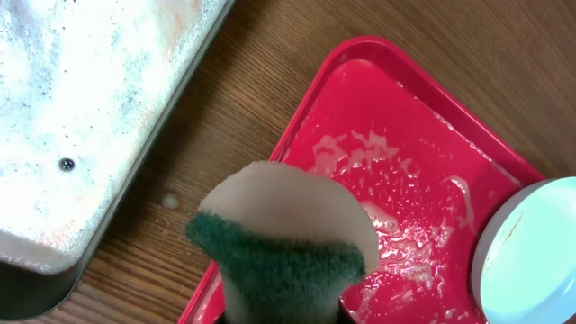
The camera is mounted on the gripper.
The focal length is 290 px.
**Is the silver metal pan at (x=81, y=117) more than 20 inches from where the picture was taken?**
No.

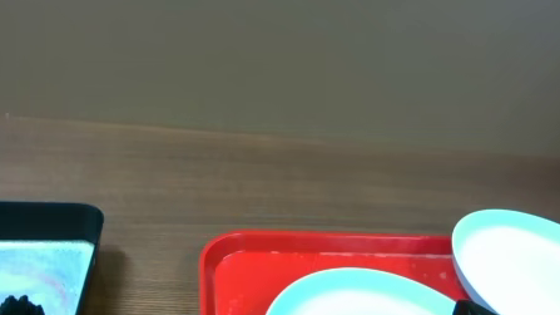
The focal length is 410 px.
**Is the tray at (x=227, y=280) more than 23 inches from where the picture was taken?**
No.

